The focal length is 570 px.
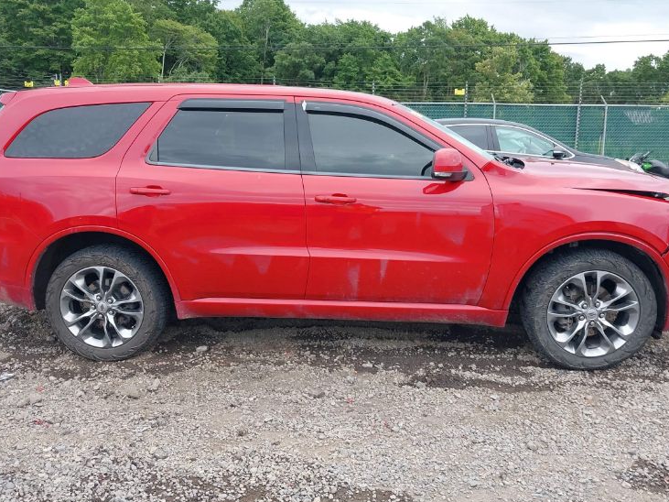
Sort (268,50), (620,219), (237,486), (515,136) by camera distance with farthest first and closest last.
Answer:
(268,50)
(515,136)
(620,219)
(237,486)

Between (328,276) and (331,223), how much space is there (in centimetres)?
35

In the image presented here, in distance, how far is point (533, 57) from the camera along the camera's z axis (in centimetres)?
7456

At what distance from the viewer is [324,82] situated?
202 ft

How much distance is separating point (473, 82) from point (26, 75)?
4607cm

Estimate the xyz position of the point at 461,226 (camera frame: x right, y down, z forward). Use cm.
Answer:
(80, -15, 358)

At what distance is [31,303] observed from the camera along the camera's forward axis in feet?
12.6

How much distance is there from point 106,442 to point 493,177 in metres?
2.74

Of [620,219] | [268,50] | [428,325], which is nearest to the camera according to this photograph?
[620,219]

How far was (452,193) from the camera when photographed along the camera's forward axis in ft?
11.8

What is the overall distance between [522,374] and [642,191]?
54.8 inches

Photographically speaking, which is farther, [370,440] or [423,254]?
[423,254]

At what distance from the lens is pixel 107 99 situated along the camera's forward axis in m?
3.80

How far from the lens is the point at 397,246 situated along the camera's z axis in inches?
142

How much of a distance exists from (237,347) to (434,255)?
1574 millimetres

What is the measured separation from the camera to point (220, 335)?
14.2ft

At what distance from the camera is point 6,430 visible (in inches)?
119

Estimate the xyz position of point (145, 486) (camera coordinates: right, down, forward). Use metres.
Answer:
(-0.86, 1.07, 2.58)

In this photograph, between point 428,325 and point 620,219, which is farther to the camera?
point 428,325

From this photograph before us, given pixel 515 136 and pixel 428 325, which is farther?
pixel 515 136

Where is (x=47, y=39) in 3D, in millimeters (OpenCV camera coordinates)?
(-29174, -21419, 56761)

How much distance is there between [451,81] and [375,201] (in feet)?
211

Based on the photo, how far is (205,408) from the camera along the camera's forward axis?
10.8ft
